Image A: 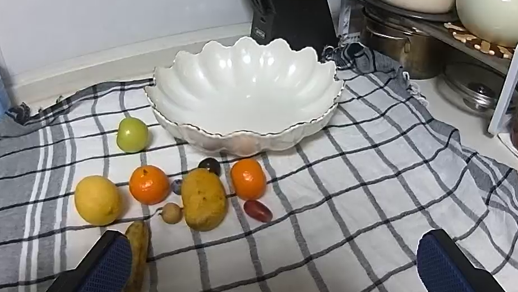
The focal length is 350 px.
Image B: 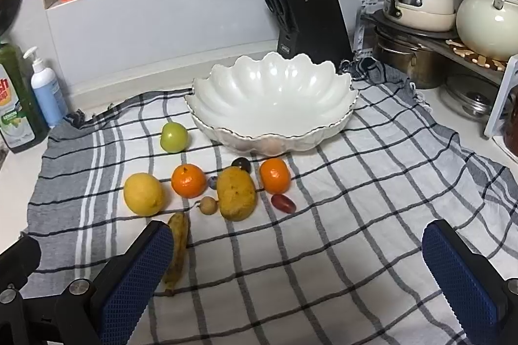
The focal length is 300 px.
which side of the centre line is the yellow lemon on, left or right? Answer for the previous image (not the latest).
Left.
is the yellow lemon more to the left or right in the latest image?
Left.
